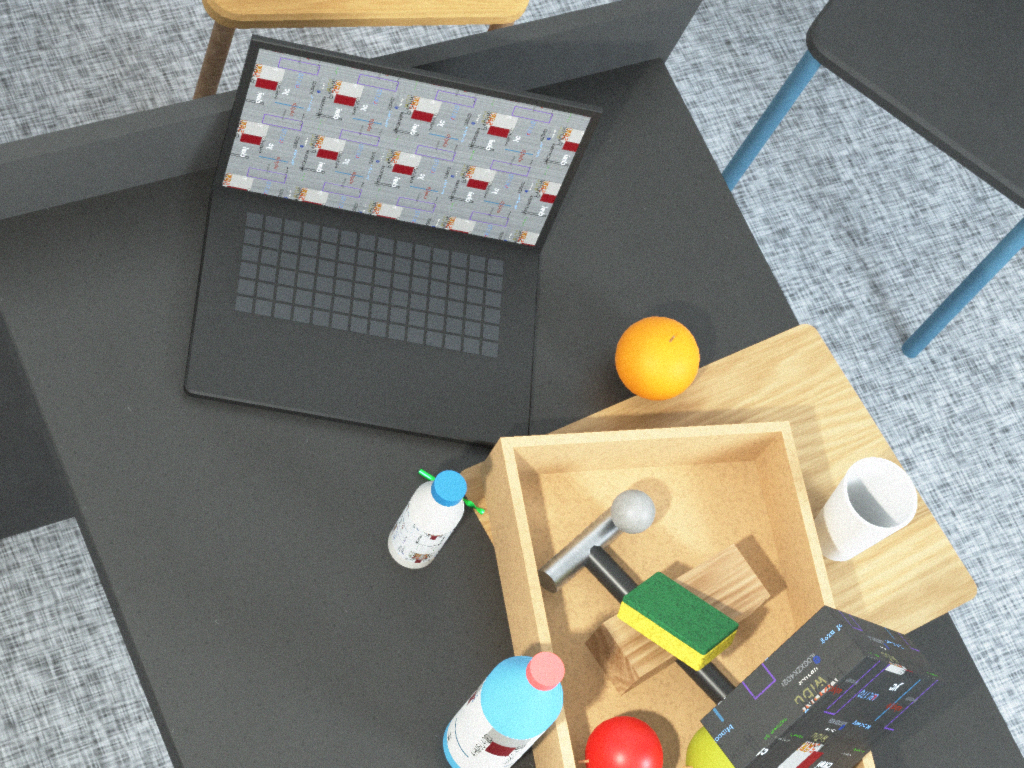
Given 3.6 metres, is the laptop located at x=379, y=244 nearer the camera than that?
[A] No
[B] Yes

B

Which one is deeper in the image, the cup located at x=873, y=506 or the bottle located at x=506, y=713?
[A] the cup
[B] the bottle

A

Tell me how far into the scene the sponge located at x=677, y=620 sits, measured from the camera.
[A] 3.00 metres
[B] 2.10 metres

B

Which is nearer in depth, the spot at pixel x=422, y=59 or the spot at pixel x=228, y=85?
[A] the spot at pixel x=228, y=85
[B] the spot at pixel x=422, y=59

B

